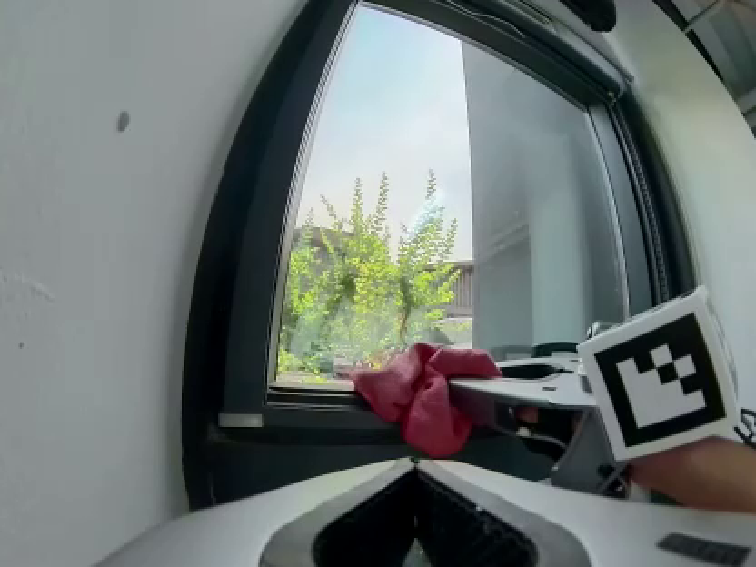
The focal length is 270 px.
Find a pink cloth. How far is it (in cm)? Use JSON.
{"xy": [411, 393], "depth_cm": 21.1}
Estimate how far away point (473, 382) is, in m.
0.208
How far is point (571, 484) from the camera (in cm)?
13.1
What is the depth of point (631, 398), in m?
0.106
